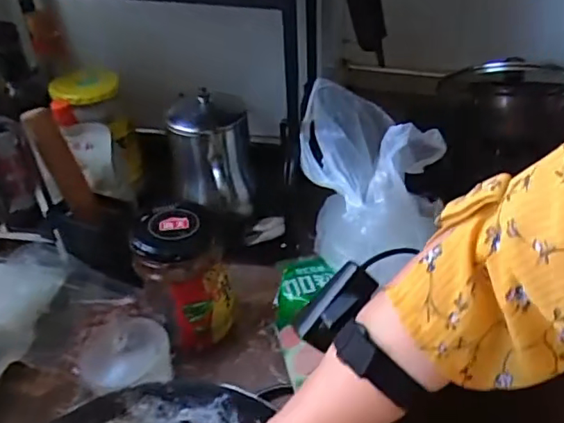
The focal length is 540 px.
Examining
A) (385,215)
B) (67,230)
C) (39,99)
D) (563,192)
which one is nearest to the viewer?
(563,192)

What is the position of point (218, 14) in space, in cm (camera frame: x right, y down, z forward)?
(-6.3, -20.6, 57.4)

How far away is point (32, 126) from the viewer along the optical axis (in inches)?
23.44

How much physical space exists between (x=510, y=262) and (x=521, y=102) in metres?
0.541

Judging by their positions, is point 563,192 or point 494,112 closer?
point 563,192

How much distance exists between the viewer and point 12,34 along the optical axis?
0.681 meters

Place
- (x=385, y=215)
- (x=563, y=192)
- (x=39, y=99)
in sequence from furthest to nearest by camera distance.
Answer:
(x=39, y=99) > (x=385, y=215) > (x=563, y=192)

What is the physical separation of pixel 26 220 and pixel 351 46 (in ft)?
2.088

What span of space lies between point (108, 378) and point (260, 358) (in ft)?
0.504

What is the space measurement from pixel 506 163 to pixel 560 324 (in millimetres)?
614

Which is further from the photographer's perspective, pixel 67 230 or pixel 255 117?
pixel 255 117

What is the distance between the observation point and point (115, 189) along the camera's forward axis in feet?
2.320

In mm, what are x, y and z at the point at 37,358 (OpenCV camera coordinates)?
(-242, 148, 600)

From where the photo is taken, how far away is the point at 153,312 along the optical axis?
57.4 centimetres

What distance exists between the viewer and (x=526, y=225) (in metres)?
0.271

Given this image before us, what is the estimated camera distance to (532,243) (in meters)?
0.272

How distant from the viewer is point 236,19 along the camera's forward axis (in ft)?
1.889

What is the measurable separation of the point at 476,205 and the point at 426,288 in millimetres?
62

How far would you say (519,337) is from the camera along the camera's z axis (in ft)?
1.016

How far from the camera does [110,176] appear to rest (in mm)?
699

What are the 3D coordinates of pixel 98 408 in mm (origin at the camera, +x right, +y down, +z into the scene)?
(-147, 161, 479)

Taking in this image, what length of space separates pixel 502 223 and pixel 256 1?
1.188 feet

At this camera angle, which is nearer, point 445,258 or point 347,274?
point 445,258
